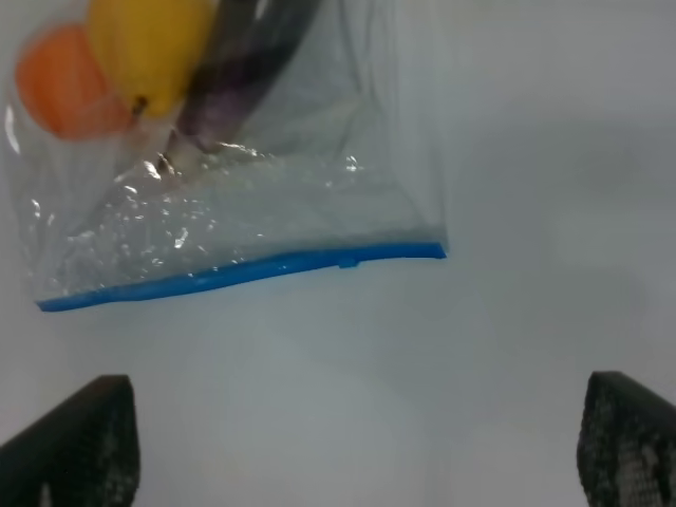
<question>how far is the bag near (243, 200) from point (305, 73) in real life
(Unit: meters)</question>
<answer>0.079 m.</answer>
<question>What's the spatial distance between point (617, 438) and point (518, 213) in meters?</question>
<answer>0.173 m.</answer>
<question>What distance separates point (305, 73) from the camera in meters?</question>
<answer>0.345 m.</answer>
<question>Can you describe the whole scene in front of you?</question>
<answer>A see-through bag with a blue closure lies on a plain whitish surface at the upper left, holding an orange round item, a yellow item with a stem, and a long dark purple one. The right side of the surface is empty. My two dark, textured gripper fingers reach in from the lower left and lower right corners.</answer>
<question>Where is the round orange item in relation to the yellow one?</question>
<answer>It is right next to the yellow item, on its left.</answer>
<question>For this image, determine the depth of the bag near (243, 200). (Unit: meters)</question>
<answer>0.367 m.</answer>
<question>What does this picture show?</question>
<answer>A clear plastic zip bag holding a few items that look like produce lies on a pale surface, with two dark gripper fingers at the bottom corners.</answer>
